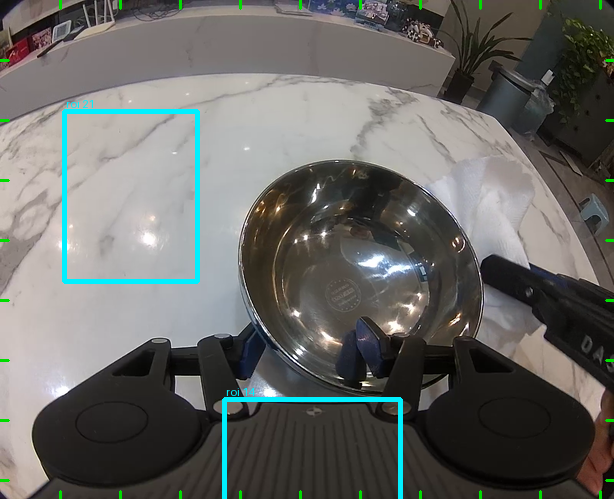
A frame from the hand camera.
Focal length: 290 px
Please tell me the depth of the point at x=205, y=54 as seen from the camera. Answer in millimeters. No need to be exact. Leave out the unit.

952

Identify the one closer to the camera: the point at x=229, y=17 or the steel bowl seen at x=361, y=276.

steel bowl seen at x=361, y=276

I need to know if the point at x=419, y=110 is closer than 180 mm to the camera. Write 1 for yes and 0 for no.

0

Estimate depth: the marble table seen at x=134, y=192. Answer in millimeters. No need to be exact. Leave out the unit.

205

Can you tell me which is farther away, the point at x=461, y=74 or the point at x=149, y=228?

point at x=461, y=74

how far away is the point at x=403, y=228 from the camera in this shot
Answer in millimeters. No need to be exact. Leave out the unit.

177

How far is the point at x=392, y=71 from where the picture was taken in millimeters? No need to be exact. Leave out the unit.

1183

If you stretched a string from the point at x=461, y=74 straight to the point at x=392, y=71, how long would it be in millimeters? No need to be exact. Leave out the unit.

460

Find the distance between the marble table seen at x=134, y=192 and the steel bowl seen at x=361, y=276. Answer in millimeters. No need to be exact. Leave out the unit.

195

